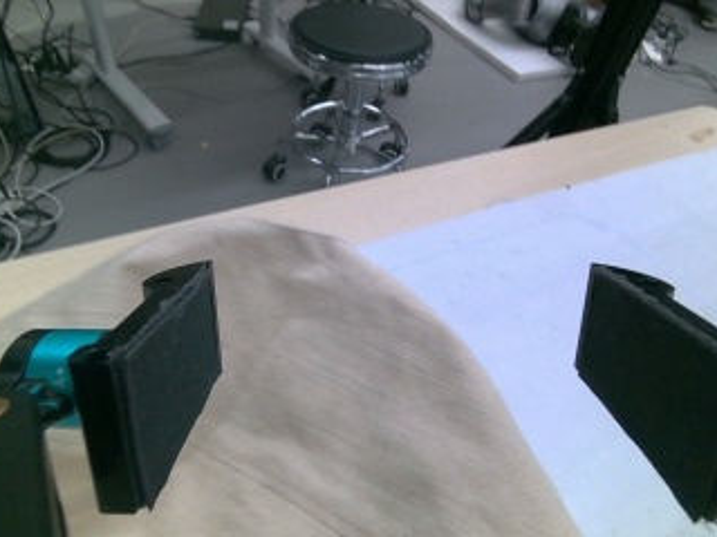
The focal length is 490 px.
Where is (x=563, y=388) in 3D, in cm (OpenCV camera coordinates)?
(10.0, 5.8, 23.7)

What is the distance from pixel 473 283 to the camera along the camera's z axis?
277 millimetres

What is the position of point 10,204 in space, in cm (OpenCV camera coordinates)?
(-84.5, -15.5, 115.1)

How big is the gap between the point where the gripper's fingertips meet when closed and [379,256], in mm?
168

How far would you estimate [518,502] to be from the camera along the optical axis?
14.9 centimetres

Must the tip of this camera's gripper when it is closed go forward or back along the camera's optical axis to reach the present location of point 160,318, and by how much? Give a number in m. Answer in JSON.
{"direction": "back", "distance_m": 0.036}

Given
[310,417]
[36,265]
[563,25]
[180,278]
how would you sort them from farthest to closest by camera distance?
[563,25]
[36,265]
[310,417]
[180,278]

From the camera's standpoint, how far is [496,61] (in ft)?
6.317

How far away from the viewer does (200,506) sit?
0.159m

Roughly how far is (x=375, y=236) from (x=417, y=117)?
142.3 cm

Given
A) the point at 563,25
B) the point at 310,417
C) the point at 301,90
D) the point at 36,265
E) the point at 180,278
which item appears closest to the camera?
the point at 180,278

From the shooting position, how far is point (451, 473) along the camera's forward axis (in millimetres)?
154

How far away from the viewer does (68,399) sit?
7.0 cm

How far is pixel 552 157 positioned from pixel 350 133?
0.946 m

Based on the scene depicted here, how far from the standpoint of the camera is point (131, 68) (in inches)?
64.85

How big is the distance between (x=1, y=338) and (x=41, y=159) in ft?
4.487

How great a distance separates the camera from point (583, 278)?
0.290 metres

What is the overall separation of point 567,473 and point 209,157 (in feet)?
4.357

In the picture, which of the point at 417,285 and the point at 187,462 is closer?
the point at 187,462

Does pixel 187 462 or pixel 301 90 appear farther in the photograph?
pixel 301 90

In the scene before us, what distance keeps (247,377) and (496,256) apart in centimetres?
17.6

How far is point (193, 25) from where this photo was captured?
5.985ft

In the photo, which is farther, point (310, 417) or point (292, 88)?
point (292, 88)

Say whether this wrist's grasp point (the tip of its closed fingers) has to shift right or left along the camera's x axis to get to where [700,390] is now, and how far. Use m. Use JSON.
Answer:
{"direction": "right", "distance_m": 0.041}

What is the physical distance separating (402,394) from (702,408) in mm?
109

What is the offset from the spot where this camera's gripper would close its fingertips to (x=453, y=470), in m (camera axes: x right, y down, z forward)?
(0.021, 0.058, 0.042)

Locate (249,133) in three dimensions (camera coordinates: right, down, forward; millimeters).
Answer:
(-333, -415, 1476)
